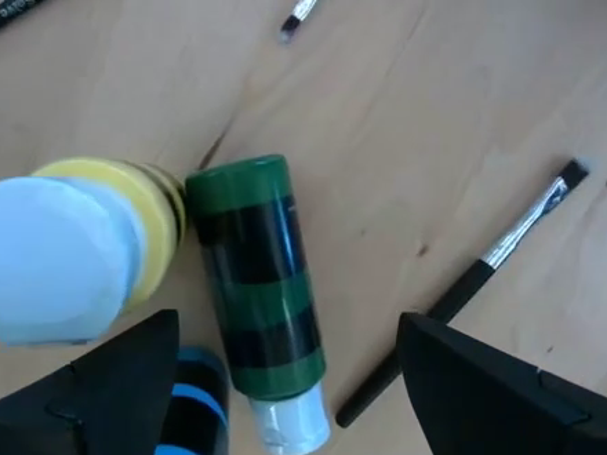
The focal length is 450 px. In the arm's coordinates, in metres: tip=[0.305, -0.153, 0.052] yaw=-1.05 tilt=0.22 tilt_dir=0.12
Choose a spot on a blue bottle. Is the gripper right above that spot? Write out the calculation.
Blue bottle: pixel (188, 441)
Where the gripper would land: (270, 301)
Offset right in the picture ≈ -0.024 m
Offset up in the picture ≈ -0.029 m
Picture right, in the arm's axes = (cos(yaw), sin(yaw)) = (cos(-1.05), sin(-1.05)) = (0.498, -0.867)
Picture up, in the arm's axes = (-sin(yaw), cos(yaw)) = (0.867, 0.498)
Move = offset right × picture right + offset up × picture up = -0.024 × (0.498, -0.867) + (-0.029) × (0.867, 0.498) = (-0.037, 0.006) m
Target = tip + move = (0.305, -0.153) + (-0.037, 0.006) = (0.268, -0.147) m
Distance to move = √((-0.037)² + 0.006²) = 0.037 m
Lined up (within 0.02 m)? 0.037 ≥ 0.02, so no
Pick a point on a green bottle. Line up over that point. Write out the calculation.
Green bottle: pixel (258, 281)
Where the gripper would land: (270, 301)
Offset right in the picture ≈ -0.003 m
Offset up in the picture ≈ 0.006 m
Picture right, in the arm's axes = (cos(yaw), sin(yaw)) = (cos(-1.05), sin(-1.05)) = (0.498, -0.867)
Picture up, in the arm's axes = (-sin(yaw), cos(yaw)) = (0.867, 0.498)
Move = offset right × picture right + offset up × picture up = -0.003 × (0.498, -0.867) + 0.006 × (0.867, 0.498) = (0.004, 0.006) m
Target = tip + move = (0.305, -0.153) + (0.004, 0.006) = (0.309, -0.147) m
Distance to move = √(0.004² + 0.006²) = 0.007 m
Lined up already (within 0.02 m)? 0.007 < 0.02, so yes
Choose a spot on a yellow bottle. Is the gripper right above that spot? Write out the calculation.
Yellow bottle: pixel (69, 248)
Where the gripper would land: (270, 301)
Offset right in the picture ≈ -0.038 m
Offset up in the picture ≈ 0.025 m
Picture right, in the arm's axes = (cos(yaw), sin(yaw)) = (cos(-1.05), sin(-1.05)) = (0.498, -0.867)
Picture up, in the arm's axes = (-sin(yaw), cos(yaw)) = (0.867, 0.498)
Move = offset right × picture right + offset up × picture up = -0.038 × (0.498, -0.867) + 0.025 × (0.867, 0.498) = (0.003, 0.045) m
Target = tip + move = (0.305, -0.153) + (0.003, 0.045) = (0.308, -0.108) m
Distance to move = √(0.003² + 0.045²) = 0.045 m
Lined up (within 0.02 m)? 0.045 ≥ 0.02, so no
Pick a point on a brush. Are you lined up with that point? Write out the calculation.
Brush: pixel (462, 291)
Where the gripper would land: (270, 301)
Offset right in the picture ≈ 0.077 m
Offset up in the picture ≈ -0.004 m
Picture right, in the arm's axes = (cos(yaw), sin(yaw)) = (cos(-1.05), sin(-1.05)) = (0.498, -0.867)
Picture up, in the arm's axes = (-sin(yaw), cos(yaw)) = (0.867, 0.498)
Move = offset right × picture right + offset up × picture up = 0.077 × (0.498, -0.867) + (-0.004) × (0.867, 0.498) = (0.035, -0.069) m
Target = tip + move = (0.305, -0.153) + (0.035, -0.069) = (0.340, -0.222) m
Distance to move = √(0.035² + (-0.069)²) = 0.077 m
Lined up (within 0.02 m)? 0.077 ≥ 0.02, so no
